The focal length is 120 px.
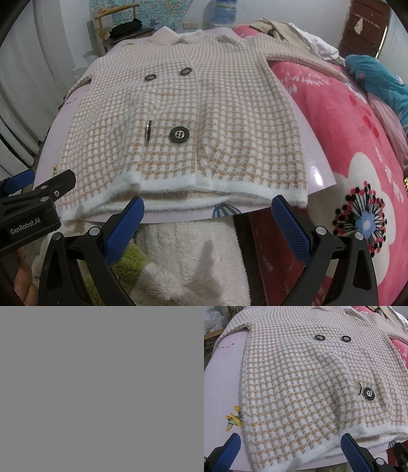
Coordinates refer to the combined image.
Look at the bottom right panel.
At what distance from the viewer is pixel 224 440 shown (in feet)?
0.516

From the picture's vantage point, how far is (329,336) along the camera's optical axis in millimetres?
318

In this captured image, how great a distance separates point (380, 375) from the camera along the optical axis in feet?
0.765

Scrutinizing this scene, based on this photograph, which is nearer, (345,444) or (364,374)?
(345,444)

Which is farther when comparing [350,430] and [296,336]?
[296,336]

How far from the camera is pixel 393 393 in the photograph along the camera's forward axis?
0.702 ft

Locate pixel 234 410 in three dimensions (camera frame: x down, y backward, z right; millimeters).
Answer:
(35, -187, -123)

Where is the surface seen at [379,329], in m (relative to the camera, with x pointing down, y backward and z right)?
(-0.229, -0.369, 0.284)

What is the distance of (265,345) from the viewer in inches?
10.54

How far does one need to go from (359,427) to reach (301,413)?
8.9 cm

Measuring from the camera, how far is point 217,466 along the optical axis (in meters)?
0.054

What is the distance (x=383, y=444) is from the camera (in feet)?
0.597

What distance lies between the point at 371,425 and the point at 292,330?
0.297 meters

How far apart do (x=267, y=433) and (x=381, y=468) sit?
0.151 meters

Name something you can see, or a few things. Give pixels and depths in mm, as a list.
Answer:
- lilac board (214,406): 183 mm
- checked coat (309,378): 218 mm

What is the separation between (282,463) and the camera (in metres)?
0.145

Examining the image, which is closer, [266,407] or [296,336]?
[266,407]

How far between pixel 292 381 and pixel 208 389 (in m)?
0.176
